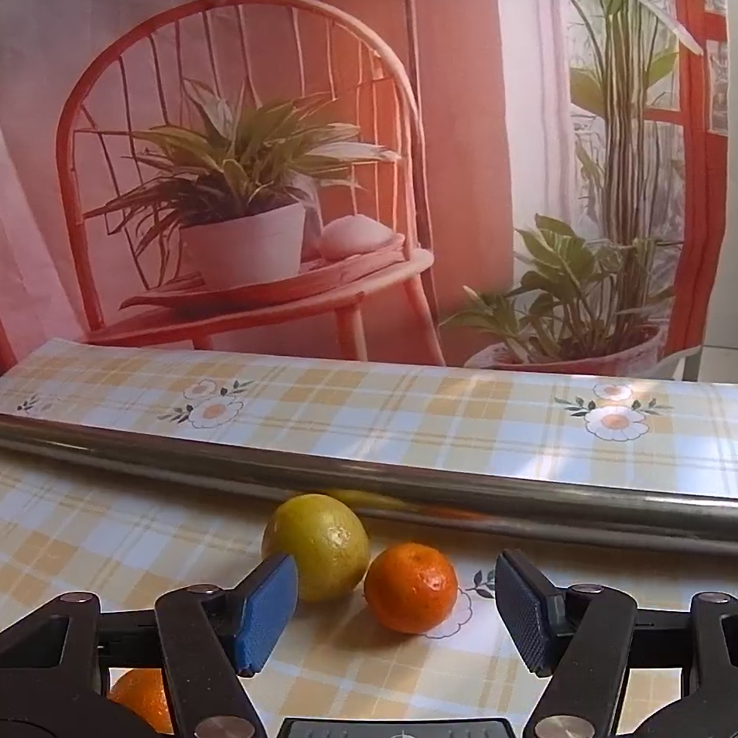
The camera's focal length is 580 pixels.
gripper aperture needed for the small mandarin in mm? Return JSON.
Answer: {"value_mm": 38}
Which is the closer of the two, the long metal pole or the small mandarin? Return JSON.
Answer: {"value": "small mandarin"}
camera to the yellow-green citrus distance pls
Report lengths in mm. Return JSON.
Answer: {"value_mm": 235}
